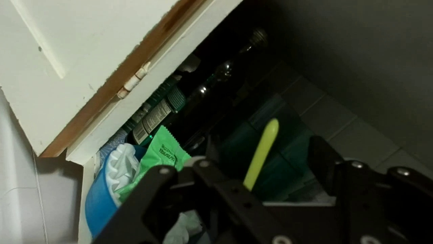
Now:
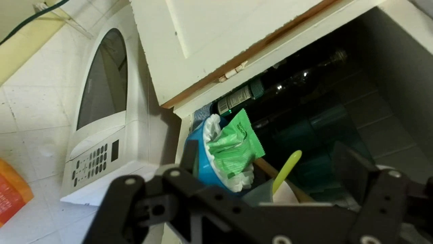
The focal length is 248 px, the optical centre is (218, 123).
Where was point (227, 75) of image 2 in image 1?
[127, 86]
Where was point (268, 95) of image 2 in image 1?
[192, 102]
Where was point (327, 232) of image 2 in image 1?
on the gripper
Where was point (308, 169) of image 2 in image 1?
[264, 178]
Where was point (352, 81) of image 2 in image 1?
[277, 73]
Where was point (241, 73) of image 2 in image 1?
[146, 79]
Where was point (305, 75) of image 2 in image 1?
[228, 67]
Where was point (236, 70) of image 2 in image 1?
[138, 77]
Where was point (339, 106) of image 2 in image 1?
[275, 96]
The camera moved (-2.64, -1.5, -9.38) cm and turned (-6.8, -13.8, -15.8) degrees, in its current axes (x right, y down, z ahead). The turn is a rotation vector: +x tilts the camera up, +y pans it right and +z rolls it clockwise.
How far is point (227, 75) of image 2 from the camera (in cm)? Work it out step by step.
In image 1: (127, 86)
Lens distortion: small
Corrected for the turn = (127, 86) rotated by (6.8, 13.8, 15.8) degrees = (205, 43)
Shift in y = 43 - 75 = -32 px
Pixels from centre = 43 - 123 = -80 px
Depth = (focal length * move down - pixels from centre * move ahead) / shift = (248 * (-1.5) - (-80) * (-9.38)) / (-32) = (-372 - 750.4) / (-32) = -1122.4 / (-32) = 35.1 cm
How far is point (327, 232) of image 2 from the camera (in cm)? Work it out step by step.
In image 1: it moves with the camera, so can't triangulate
Estimated depth ~ 8.2 cm
